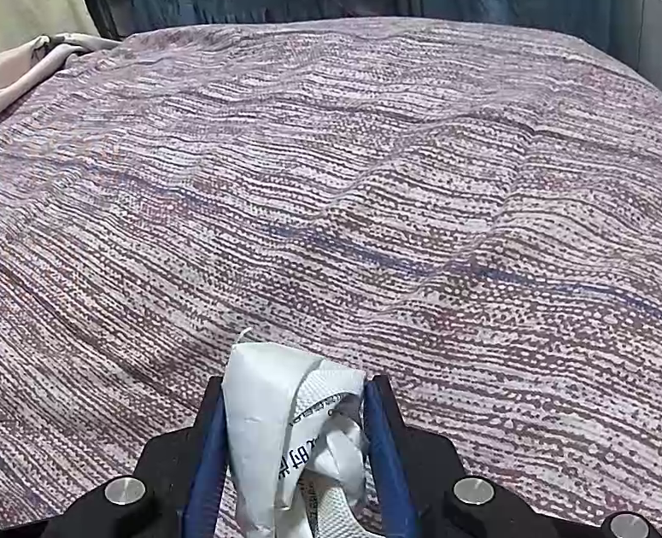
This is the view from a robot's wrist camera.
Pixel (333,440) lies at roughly 0.103 m from the camera.
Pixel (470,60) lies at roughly 0.270 m from the camera.
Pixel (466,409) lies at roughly 0.146 m from the camera.
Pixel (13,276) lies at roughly 0.241 m from the camera.
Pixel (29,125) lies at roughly 0.417 m from the camera.
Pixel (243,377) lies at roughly 0.106 m from the camera.
